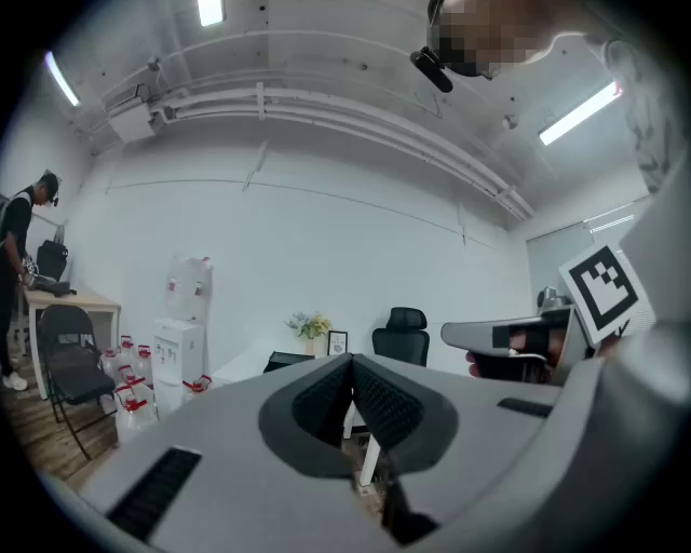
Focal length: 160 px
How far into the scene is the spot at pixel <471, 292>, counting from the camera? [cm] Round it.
166 centimetres
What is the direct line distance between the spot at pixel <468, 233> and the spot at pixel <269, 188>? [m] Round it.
2.36 metres
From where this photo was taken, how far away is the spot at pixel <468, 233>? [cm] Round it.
180 centimetres
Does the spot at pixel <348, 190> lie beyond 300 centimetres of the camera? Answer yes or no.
no
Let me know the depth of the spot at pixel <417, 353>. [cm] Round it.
121 centimetres
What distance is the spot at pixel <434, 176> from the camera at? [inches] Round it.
74 inches
